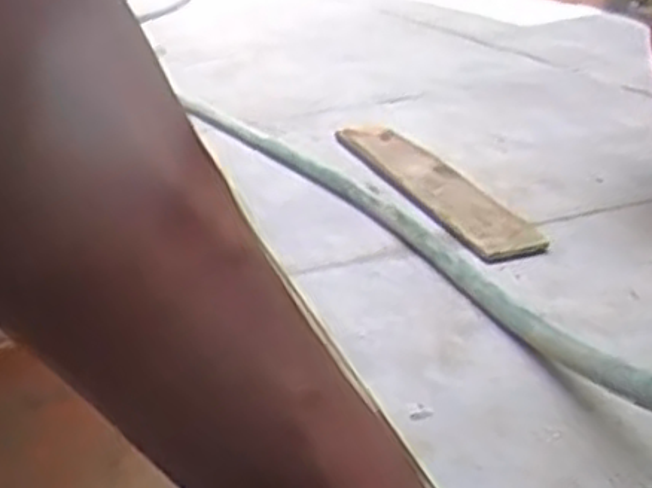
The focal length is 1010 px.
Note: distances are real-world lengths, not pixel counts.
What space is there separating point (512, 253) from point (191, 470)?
2.092 ft

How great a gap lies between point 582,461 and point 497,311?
18.6 centimetres

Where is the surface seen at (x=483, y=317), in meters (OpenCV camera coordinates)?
(0.116, 0.054, 0.741)

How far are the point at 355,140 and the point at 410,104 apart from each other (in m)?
0.264

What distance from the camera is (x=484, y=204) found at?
0.942m

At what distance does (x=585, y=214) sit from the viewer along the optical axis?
38.96 inches

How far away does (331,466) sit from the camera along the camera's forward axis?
0.215 metres

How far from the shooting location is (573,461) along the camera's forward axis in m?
0.560

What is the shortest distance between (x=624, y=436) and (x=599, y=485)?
1.90 inches

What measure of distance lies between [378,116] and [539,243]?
1.673ft

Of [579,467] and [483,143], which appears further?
[483,143]

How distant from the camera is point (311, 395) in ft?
0.717

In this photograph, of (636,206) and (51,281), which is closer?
(51,281)

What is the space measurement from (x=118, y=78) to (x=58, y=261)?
44 mm

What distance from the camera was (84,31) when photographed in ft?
0.727

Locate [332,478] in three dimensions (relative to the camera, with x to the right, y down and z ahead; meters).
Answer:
(0.001, 0.050, 0.214)

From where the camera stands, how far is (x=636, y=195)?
3.123 feet

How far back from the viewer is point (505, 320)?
712 millimetres

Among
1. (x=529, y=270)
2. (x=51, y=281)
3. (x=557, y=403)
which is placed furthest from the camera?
(x=529, y=270)

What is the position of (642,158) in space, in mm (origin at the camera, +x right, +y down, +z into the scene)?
(321, -87, 1025)

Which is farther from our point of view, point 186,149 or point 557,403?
point 557,403

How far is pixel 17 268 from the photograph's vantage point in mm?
211

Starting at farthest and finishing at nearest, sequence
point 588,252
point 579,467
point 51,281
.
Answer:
point 588,252
point 579,467
point 51,281
